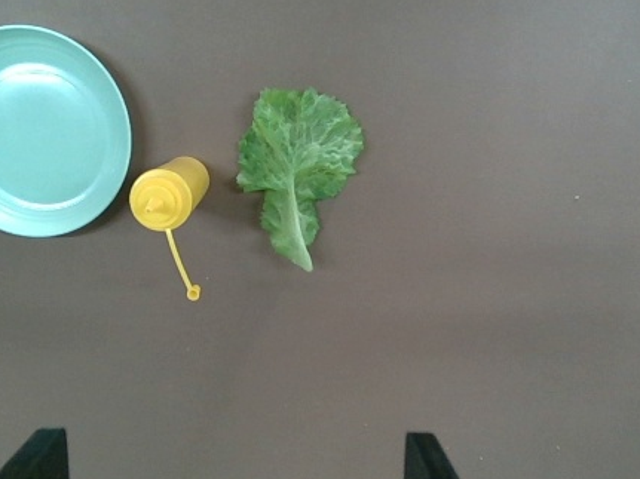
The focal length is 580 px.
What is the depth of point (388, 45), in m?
0.54
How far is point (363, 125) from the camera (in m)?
0.56
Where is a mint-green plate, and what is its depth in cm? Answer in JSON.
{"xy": [27, 123], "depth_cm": 56.0}
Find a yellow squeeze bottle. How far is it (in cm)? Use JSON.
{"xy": [168, 190], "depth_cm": 42.5}
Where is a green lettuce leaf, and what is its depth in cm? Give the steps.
Position in the image: (300, 146)
Edge pixels: (264, 229), (324, 95)
Span in the image = sqrt((324 - 264)^2 + (229 - 95)^2) = 147 px
Physical span ≈ 14.1 cm
Distance from the camera = focal length * physical span / span in the image = 580 * 14.1 / 147 = 55.6 cm
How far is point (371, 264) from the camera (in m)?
0.59
